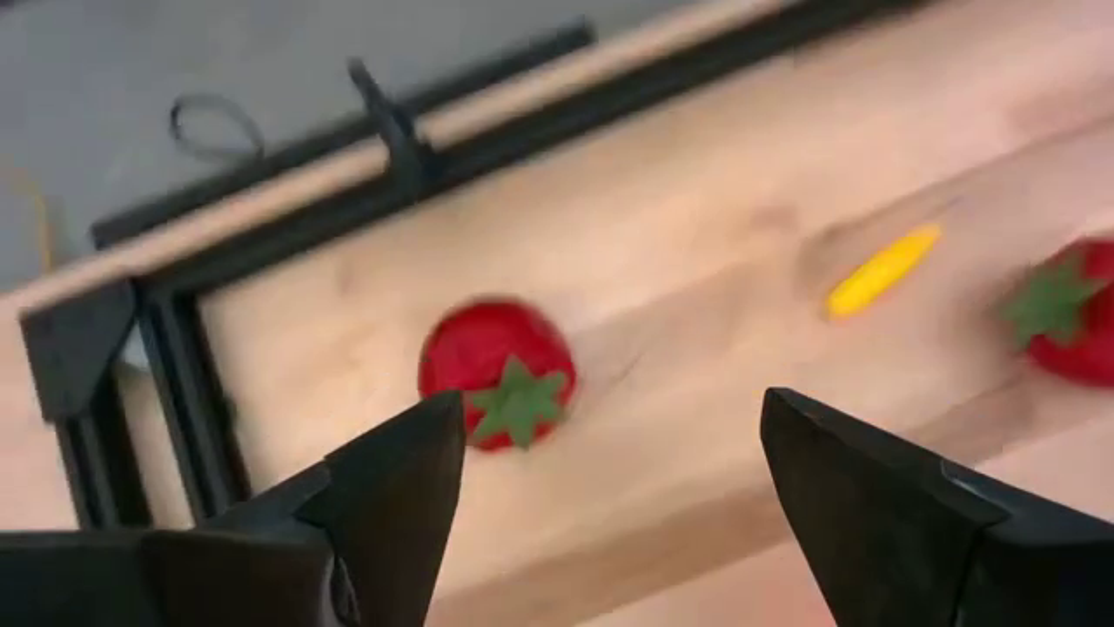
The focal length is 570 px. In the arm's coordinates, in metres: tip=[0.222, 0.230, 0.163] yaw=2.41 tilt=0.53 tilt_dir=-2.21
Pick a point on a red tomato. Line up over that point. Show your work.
Red tomato: pixel (496, 370)
Spot straight below the gripper: (604, 420)
Error right in the image ≈ -0.044 m
Error up in the image ≈ 0.020 m
Image right, in the arm's axes = (cos(yaw), sin(yaw)) = (cos(2.41), sin(2.41)) = (-0.744, 0.668)
Image up, in the arm's axes = (-sin(yaw), cos(yaw)) = (-0.668, -0.744)
Move = error right × image right + error up × image up = -0.044 × (-0.744, 0.668) + 0.020 × (-0.668, -0.744) = (0.019, -0.044) m
Target = tip + move = (0.222, 0.230) + (0.019, -0.044) = (0.241, 0.186) m
Distance to move = √(0.019² + (-0.044)²) = 0.048 m
Lined up already (within 0.02 m)? 0.048 ≥ 0.02, so no
